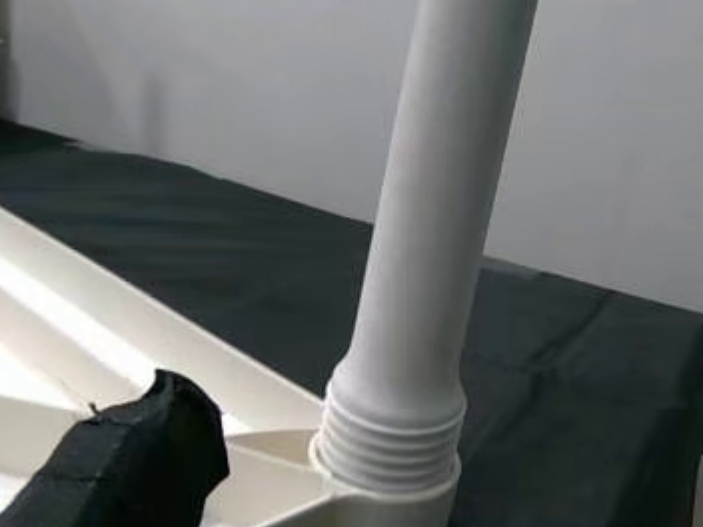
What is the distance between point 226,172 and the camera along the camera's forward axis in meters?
0.813

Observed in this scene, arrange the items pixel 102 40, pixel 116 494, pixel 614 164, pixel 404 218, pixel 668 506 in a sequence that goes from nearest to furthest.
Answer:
1. pixel 116 494
2. pixel 404 218
3. pixel 668 506
4. pixel 614 164
5. pixel 102 40

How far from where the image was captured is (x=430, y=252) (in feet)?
0.830

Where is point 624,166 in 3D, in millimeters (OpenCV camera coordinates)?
(214, -76, 628)

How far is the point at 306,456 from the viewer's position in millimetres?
295

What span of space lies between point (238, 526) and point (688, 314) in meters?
0.442

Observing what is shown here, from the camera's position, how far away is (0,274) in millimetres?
476

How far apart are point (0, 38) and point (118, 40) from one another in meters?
0.148

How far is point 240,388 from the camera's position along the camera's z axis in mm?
342

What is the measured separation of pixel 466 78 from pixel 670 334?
0.386 meters

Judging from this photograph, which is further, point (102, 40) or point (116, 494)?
point (102, 40)

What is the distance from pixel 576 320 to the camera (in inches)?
22.15

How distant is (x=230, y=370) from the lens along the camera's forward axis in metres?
0.347

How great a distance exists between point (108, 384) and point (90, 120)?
58.3cm

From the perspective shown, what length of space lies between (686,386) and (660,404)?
38 mm

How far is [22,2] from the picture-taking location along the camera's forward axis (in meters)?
0.869

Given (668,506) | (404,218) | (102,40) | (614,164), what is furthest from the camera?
(102,40)

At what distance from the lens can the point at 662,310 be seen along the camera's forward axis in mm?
604

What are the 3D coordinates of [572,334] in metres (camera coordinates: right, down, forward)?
(0.148, 0.048, 0.535)

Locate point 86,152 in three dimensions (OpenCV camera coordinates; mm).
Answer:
(-261, -109, 839)

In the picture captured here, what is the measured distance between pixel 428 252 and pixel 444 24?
0.067 meters

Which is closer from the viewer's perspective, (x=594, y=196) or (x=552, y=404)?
(x=552, y=404)

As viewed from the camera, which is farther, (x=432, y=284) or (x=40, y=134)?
(x=40, y=134)
